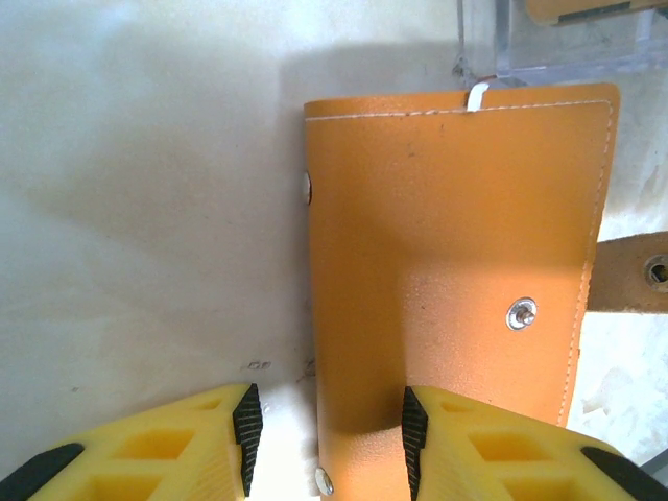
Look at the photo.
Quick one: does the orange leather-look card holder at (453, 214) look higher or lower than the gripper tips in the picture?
The orange leather-look card holder at (453, 214) is higher in the picture.
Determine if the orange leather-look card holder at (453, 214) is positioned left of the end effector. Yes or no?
No
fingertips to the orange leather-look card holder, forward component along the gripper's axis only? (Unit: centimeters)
It's 0.9 cm.
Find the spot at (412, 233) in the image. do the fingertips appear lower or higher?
In the image, the fingertips appear lower than the spot at (412, 233).
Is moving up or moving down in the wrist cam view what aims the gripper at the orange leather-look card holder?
It's up.
